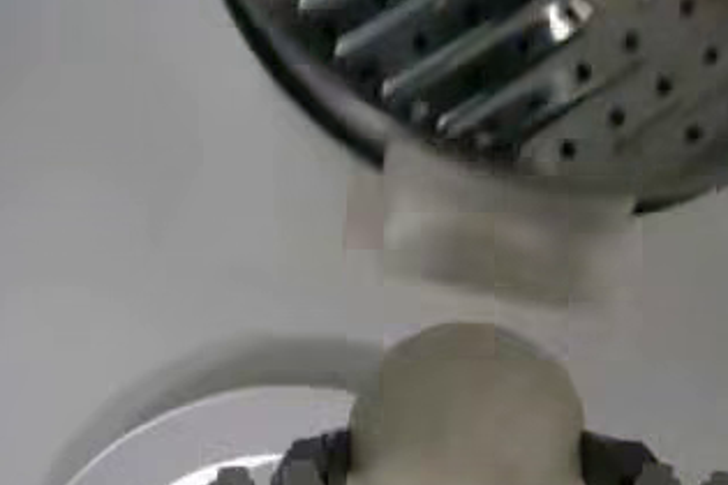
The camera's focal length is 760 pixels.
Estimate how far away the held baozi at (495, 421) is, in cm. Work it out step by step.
Real span ≈ 7.4 cm
Edge pixels: (350, 421), (583, 421)
Apparent span = 583 - 350 = 233 px
Depth = focal length × real span / apparent span = 760 × 7.4 / 233 = 24.1 cm
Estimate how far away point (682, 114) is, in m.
0.31
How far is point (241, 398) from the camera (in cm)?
41.5
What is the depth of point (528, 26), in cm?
30.7
